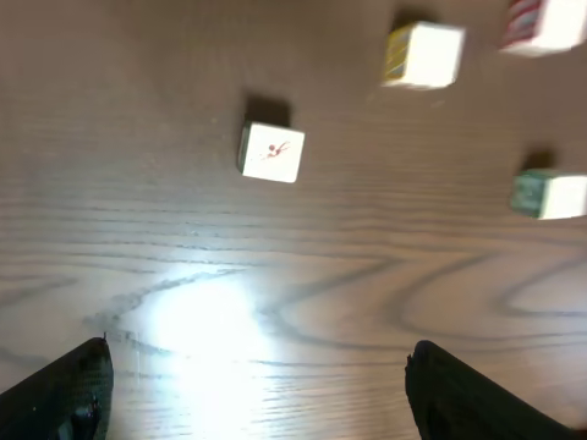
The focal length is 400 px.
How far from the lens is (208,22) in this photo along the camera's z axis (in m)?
0.223

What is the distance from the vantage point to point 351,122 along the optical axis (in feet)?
0.863

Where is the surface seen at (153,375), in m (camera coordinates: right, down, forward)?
(-0.099, 0.111, 0.273)

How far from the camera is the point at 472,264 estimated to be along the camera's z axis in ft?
1.055

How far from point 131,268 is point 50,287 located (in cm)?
5.1

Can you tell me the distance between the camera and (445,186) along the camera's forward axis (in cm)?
29.6

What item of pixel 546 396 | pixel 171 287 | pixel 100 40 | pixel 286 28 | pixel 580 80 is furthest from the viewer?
pixel 546 396

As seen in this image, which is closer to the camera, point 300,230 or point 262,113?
point 262,113

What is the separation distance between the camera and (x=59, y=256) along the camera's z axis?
234mm

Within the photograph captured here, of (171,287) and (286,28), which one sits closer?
(286,28)

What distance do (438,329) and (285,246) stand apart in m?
0.152

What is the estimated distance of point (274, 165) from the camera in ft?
0.747

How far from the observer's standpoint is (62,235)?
231mm

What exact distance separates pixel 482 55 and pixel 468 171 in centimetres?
7.9

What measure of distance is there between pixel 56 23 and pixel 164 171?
9.7cm

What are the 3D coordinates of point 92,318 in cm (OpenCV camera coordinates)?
(-13.2, 6.5, 25.0)

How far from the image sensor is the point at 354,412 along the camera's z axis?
331 millimetres

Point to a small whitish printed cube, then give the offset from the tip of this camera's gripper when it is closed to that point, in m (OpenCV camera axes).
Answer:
(270, 152), offset (-0.004, -0.072, 0.130)
